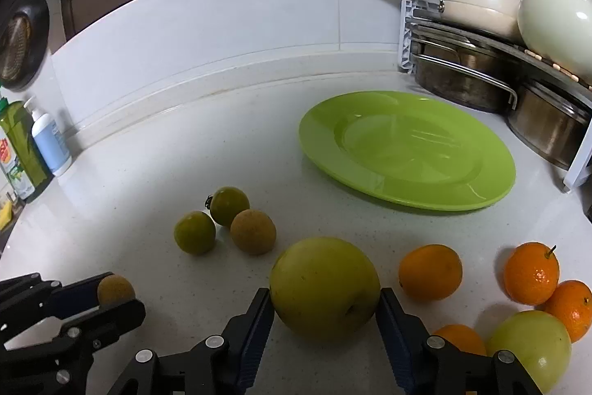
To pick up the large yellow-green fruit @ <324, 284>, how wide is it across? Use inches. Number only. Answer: 1.8
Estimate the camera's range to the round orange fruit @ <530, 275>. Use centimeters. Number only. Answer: 10.7
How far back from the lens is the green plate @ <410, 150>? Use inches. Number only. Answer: 8.9
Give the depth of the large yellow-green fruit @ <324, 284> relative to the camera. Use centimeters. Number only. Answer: 9.4
